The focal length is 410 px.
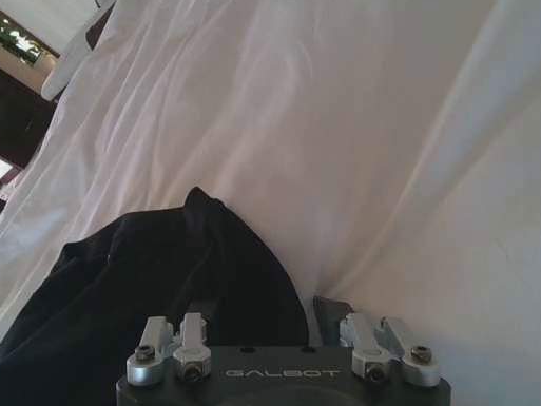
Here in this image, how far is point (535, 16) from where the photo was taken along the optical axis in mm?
192

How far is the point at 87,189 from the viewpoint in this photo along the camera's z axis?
0.53 m

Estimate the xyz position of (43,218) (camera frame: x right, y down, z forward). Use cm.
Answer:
(-31.1, 2.2, 54.8)

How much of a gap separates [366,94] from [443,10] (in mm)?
61

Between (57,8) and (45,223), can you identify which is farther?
(57,8)

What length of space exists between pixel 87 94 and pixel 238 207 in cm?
58.3

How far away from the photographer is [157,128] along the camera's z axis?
396mm

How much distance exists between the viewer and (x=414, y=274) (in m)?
0.17

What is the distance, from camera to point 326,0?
30.9 centimetres

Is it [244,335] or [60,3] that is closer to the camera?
[244,335]

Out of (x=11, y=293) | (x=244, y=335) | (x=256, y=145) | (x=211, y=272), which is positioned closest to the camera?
(x=244, y=335)

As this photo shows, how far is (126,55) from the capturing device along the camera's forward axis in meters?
0.69

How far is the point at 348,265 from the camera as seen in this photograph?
191mm

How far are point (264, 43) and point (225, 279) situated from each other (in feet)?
0.71

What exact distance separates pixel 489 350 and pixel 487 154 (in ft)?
0.26

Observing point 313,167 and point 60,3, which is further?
point 60,3

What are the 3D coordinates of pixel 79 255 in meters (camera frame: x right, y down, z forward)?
(-0.160, 0.044, 0.335)

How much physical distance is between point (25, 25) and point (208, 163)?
4.34m

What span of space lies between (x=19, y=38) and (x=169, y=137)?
220.87 inches

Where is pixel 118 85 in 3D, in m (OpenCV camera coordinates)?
(-0.233, -0.180, 0.627)

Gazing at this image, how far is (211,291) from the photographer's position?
220 millimetres

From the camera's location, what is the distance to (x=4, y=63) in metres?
4.31

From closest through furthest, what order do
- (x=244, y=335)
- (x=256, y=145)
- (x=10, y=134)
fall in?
1. (x=244, y=335)
2. (x=256, y=145)
3. (x=10, y=134)
